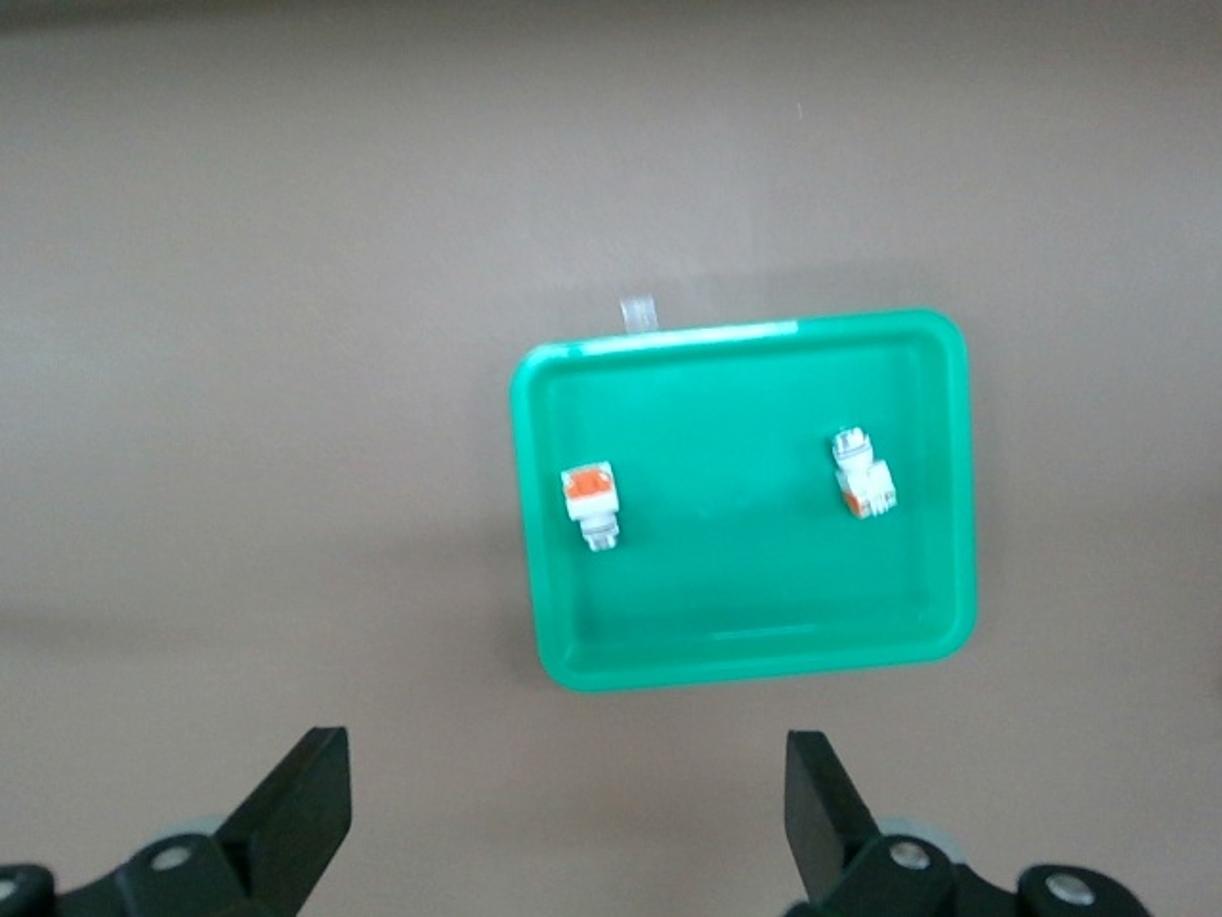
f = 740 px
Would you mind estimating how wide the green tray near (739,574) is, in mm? 335mm
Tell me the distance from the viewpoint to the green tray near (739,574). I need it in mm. 583mm
